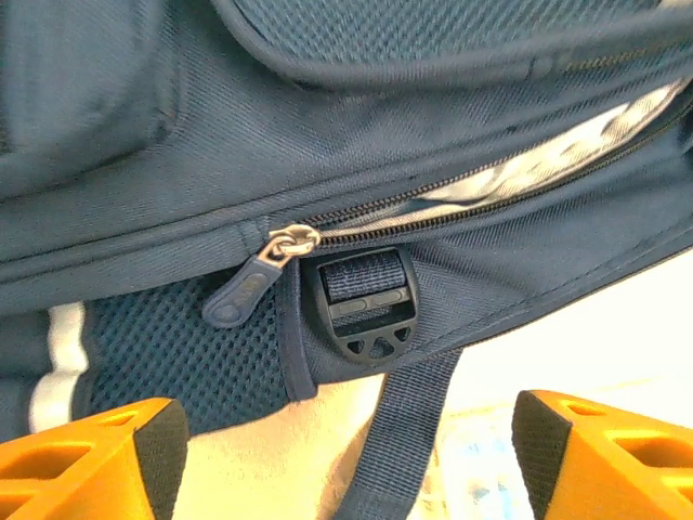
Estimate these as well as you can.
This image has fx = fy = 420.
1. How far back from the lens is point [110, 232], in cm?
That's 10.2 cm.
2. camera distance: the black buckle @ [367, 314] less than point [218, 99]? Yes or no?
No
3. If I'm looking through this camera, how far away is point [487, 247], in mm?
Estimated at 128 mm.
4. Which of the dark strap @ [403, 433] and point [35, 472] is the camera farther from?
The dark strap @ [403, 433] sits farther back.
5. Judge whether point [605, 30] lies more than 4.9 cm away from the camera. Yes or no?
Yes
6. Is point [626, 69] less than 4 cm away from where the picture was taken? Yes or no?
No
